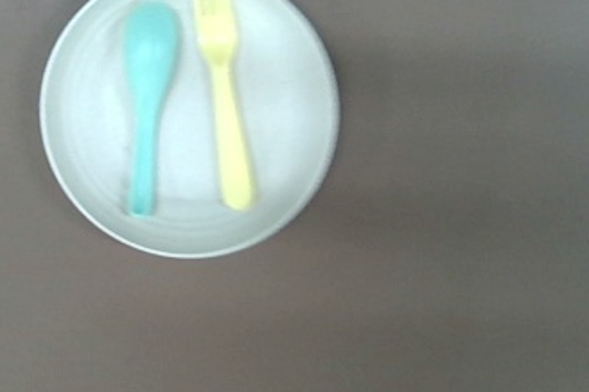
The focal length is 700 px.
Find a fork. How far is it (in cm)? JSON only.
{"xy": [225, 99], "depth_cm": 48.2}
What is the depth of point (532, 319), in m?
0.540
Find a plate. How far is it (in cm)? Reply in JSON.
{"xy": [288, 49], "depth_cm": 47.6}
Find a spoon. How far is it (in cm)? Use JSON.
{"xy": [146, 103], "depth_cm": 47.5}
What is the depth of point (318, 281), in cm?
52.9
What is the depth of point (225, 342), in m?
0.541
